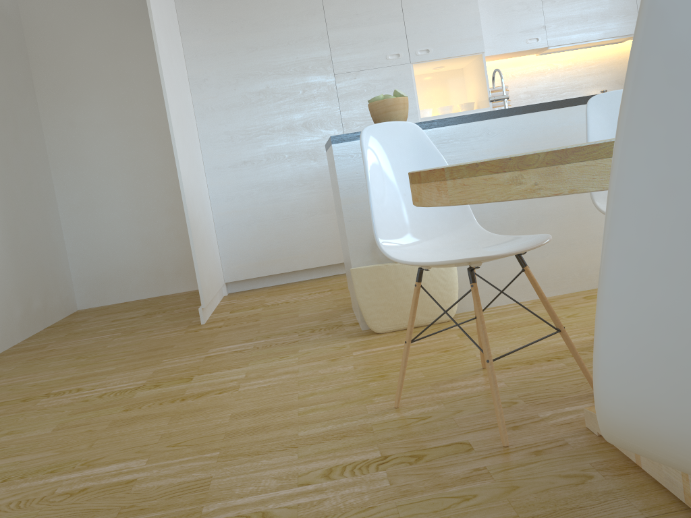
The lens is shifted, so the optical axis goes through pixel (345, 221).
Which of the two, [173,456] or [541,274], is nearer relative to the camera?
[173,456]

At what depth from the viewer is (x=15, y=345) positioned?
13.0ft

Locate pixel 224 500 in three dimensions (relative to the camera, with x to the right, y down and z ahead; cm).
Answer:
(-30, 69, 148)

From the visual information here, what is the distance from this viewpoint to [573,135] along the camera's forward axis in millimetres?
2927

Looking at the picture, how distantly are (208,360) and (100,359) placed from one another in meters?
0.75

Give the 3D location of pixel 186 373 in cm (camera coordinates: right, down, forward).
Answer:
(-71, 68, 265)

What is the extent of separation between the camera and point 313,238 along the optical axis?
4.66 meters

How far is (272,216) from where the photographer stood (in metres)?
4.62

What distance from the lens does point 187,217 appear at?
3.63 metres

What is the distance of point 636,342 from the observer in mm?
408

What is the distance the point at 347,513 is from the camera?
1.33 m

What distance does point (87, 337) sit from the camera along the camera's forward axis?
3.85 m

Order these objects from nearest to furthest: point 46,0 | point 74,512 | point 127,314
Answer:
1. point 74,512
2. point 127,314
3. point 46,0

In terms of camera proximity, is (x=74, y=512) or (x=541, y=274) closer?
(x=74, y=512)

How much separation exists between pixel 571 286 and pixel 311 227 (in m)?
2.20

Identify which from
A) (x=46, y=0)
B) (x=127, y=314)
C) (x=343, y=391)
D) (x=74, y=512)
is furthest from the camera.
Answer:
(x=46, y=0)

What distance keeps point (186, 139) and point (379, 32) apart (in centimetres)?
173

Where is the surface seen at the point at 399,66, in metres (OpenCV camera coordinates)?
(0.42, -1.20, 4.64)

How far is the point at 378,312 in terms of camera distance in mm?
2761

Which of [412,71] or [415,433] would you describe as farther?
[412,71]

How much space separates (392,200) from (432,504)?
0.91m

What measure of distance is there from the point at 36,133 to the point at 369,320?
3.59m

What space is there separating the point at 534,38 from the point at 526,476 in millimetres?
4271
